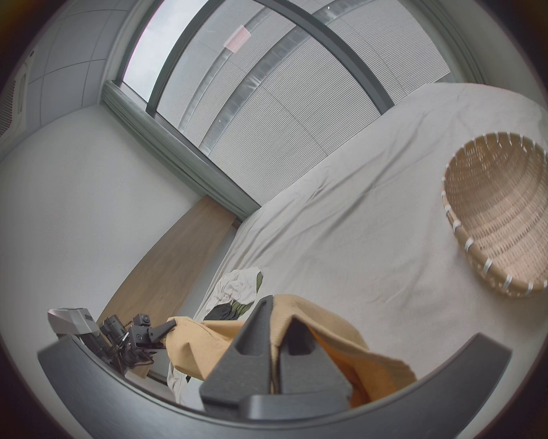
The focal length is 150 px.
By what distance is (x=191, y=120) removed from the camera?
1.12m

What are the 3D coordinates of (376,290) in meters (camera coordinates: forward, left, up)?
(0.218, -0.186, -0.127)

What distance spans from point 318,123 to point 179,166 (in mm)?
1278

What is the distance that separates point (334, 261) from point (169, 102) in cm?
187.2

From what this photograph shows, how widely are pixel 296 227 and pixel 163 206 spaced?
46.09 inches

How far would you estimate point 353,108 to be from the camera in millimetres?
835

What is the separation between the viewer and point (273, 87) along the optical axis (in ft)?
2.85

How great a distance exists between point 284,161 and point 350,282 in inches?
43.84

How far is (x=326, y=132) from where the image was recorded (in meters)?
0.98

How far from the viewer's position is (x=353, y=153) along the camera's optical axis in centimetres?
66.3

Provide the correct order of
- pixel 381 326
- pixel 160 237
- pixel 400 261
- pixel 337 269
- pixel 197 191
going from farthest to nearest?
1. pixel 197 191
2. pixel 160 237
3. pixel 337 269
4. pixel 400 261
5. pixel 381 326

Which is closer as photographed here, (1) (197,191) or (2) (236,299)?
(2) (236,299)

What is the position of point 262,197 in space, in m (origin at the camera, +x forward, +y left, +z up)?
(1.444, 0.109, 0.218)

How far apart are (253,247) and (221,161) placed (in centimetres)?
95.3

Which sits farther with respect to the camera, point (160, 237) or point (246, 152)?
point (246, 152)

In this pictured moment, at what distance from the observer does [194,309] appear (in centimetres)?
84.2

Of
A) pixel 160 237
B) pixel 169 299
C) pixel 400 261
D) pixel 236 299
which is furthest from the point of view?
pixel 160 237

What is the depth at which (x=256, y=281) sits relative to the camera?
20.84 inches

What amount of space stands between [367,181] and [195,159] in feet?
4.35

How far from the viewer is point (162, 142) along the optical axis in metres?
1.08

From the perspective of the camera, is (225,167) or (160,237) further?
(225,167)

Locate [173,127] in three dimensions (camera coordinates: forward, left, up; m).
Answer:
(1.187, 1.027, 0.945)

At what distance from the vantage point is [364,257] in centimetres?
28.5
